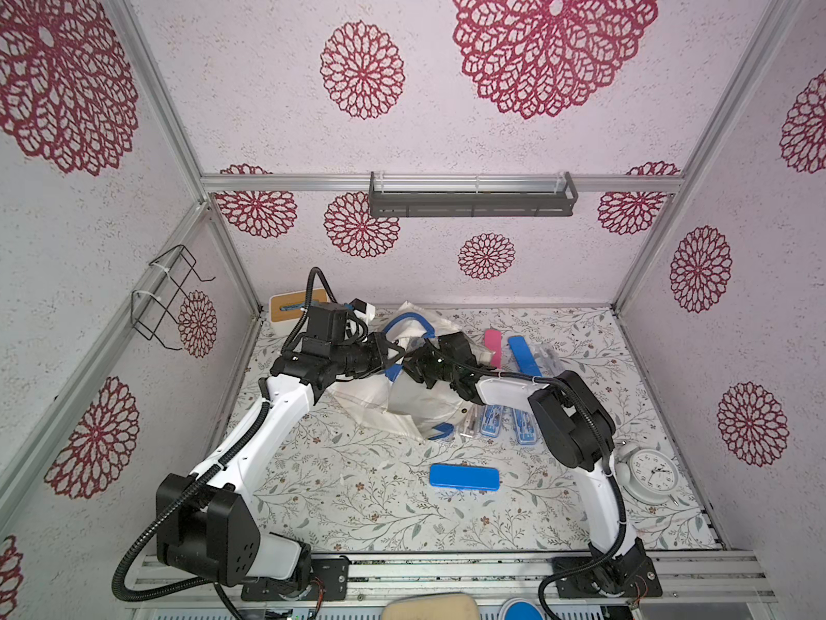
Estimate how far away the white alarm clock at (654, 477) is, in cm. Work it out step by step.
Edge pixels: (649, 504), (658, 450)
Actual size ≈ 12.1 cm
Size in pixels = √((658 − 649)² + (504 − 450)²) = 55 px
Focal length ≈ 380 px
Distance from the camera = focal length × actual size ÷ size in pixels = 380 × 12.1 ÷ 55 = 83.6 cm
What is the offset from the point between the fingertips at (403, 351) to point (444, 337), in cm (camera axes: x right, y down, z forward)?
8.8, -2.9, 4.6
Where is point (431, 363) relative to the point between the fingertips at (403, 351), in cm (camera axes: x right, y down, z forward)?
6.1, 3.1, 9.9
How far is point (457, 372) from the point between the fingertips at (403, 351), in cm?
12.4
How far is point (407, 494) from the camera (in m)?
0.870
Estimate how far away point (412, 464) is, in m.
0.916
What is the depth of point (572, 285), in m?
1.237
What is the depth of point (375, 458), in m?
0.922
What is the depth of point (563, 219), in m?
1.051
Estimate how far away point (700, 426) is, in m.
0.927
